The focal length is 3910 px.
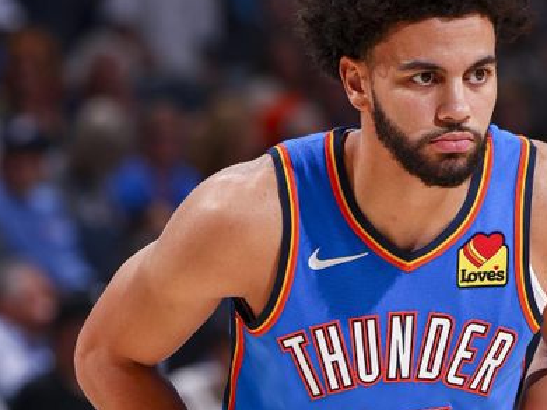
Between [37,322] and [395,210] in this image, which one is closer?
[395,210]

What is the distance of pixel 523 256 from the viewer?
7495 mm

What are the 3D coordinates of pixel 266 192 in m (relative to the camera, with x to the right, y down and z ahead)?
(-0.01, -0.02, 7.33)

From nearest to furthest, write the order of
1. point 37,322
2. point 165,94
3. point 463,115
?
1. point 463,115
2. point 37,322
3. point 165,94

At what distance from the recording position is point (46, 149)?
19.5 metres

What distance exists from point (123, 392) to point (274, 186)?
1.65 feet

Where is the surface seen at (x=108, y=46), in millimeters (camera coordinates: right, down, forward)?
(-924, -885, 21957)

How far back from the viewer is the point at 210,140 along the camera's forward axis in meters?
19.3

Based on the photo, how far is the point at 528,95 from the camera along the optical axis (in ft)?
76.9

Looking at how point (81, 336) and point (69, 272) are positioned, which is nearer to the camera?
point (81, 336)

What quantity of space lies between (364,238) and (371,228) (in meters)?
0.03

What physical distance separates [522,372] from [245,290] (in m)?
0.67

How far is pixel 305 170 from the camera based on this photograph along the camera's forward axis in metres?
7.49

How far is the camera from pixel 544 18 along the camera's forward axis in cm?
2578

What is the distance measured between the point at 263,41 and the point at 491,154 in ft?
54.1

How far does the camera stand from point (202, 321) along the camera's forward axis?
7.46 metres

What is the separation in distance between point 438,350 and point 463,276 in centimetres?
17

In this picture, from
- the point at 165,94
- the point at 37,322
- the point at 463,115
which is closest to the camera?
the point at 463,115

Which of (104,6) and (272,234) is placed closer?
(272,234)

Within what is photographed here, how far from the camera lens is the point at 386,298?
7.33 m

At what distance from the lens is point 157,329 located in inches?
290

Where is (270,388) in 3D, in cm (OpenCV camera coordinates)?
(-1, 35, 739)

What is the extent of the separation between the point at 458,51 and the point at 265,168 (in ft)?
1.75
